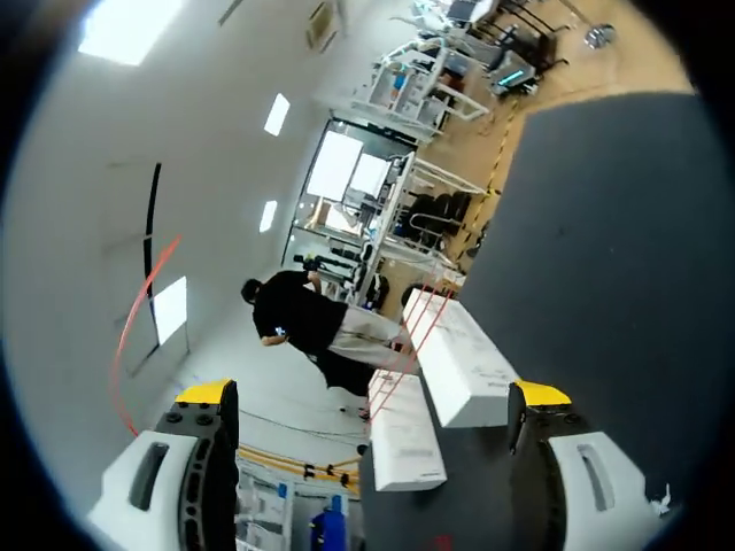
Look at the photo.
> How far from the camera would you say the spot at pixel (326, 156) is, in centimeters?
193.4 centimeters
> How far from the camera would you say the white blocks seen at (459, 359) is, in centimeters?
27.4 centimeters
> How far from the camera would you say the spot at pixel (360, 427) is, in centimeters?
259.3 centimeters
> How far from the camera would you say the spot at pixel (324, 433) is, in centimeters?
234.6 centimeters
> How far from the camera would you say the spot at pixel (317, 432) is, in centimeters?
232.9 centimeters
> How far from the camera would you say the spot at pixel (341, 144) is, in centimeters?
189.8 centimeters
